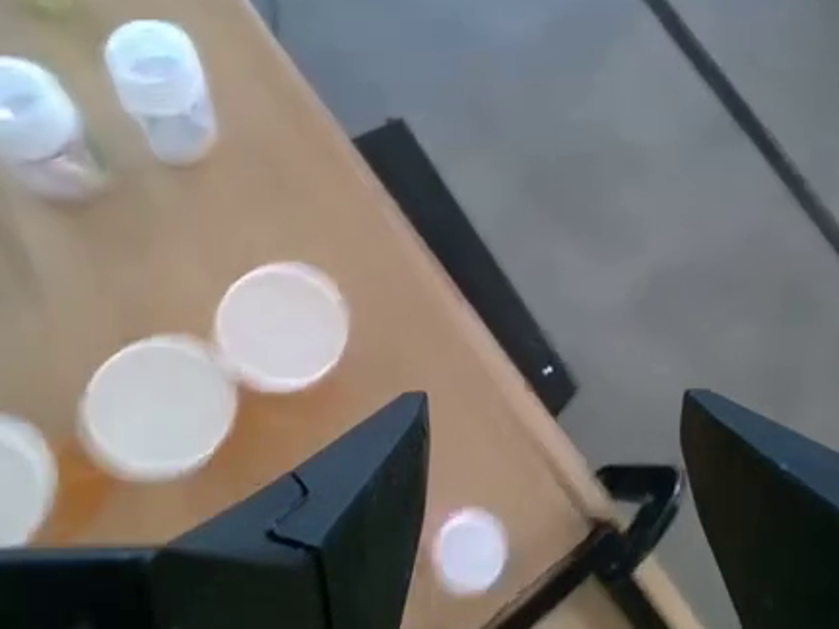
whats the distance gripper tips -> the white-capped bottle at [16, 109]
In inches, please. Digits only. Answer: 9.2
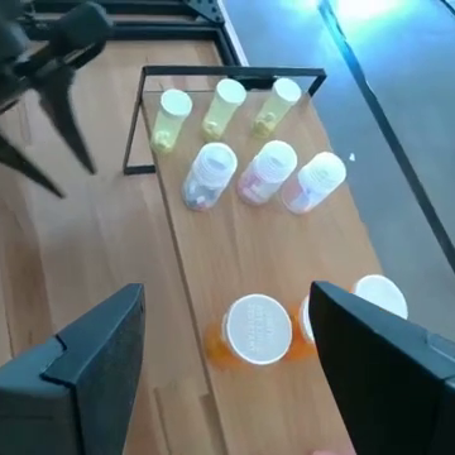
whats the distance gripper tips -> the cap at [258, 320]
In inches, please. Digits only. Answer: 6.6
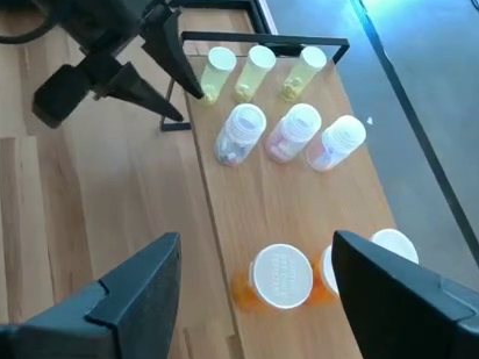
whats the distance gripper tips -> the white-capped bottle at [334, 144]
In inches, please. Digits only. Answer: 10.5
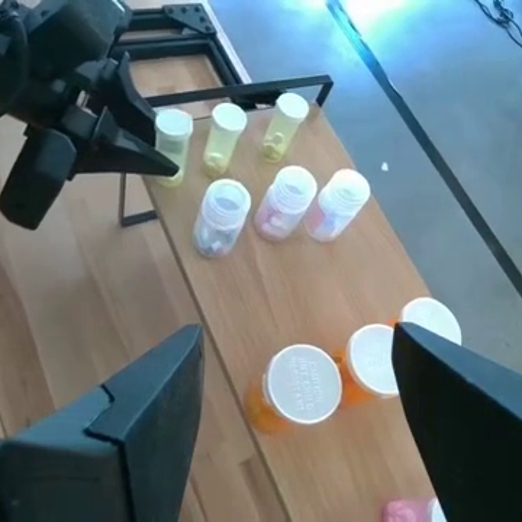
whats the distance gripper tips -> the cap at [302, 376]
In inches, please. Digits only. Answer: 6.6
